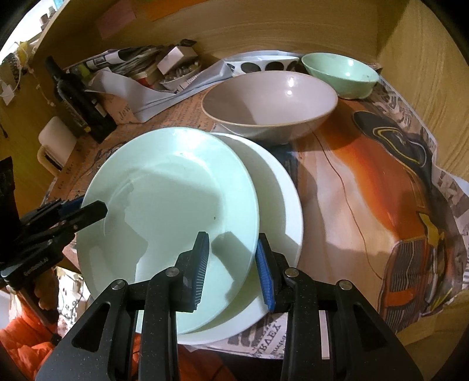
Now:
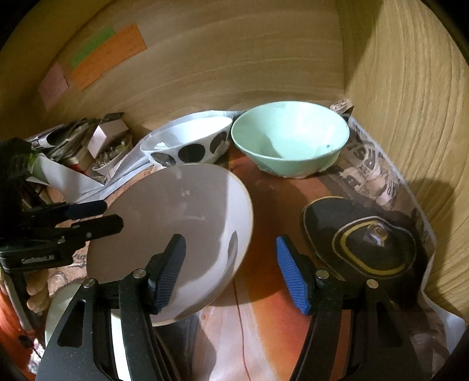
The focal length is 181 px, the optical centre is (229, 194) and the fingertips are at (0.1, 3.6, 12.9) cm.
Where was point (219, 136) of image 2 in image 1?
[293, 62]
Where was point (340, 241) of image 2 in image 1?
[377, 132]
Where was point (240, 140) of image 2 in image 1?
[309, 65]
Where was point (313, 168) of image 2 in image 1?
[357, 91]
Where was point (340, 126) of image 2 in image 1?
[373, 74]
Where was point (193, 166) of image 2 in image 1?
[279, 72]
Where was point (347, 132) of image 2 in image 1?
[378, 79]
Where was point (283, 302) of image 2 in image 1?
[355, 149]
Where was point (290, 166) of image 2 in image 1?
[343, 83]
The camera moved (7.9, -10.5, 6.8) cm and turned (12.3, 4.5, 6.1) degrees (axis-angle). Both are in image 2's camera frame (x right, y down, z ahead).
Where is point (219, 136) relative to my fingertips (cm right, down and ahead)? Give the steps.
Same point in image 1: (293, 62)
Lens distortion: too large to triangulate
Depth by eye ≈ 21.4 cm
Right of the camera ≈ -1.2 cm
Down from the camera ≈ -7.1 cm
From the fingertips = (right, down, depth) - fingertips = (-1.2, -7.1, 21.4) - (0.1, 3.6, 12.9) = (-1.3, -10.7, 8.5) cm
Between the fingers? no
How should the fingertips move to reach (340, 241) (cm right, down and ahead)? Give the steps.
Same point in image 1: (377, 132)
Lens distortion: too large to triangulate
Depth by eye ≈ 13.4 cm
Right of the camera ≈ 9.8 cm
Down from the camera ≈ 4.2 cm
From the fingertips = (right, down, depth) - fingertips = (9.8, 4.2, 13.4) - (0.1, 3.6, 12.9) = (9.7, 0.6, 0.5) cm
Between the fingers? no
